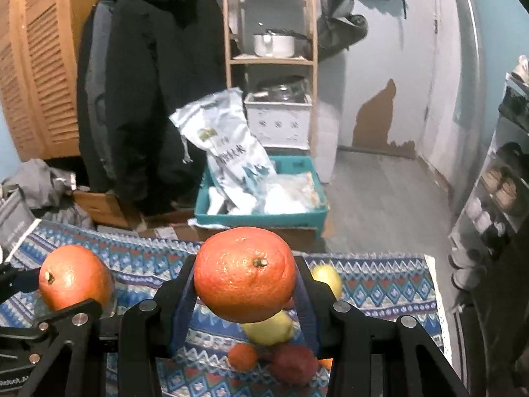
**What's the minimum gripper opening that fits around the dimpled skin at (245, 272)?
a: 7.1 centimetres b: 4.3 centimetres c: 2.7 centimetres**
b: 4.3 centimetres

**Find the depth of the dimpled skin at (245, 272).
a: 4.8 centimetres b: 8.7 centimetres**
b: 8.7 centimetres

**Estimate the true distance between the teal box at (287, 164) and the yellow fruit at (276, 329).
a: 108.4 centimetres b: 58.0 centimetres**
b: 58.0 centimetres

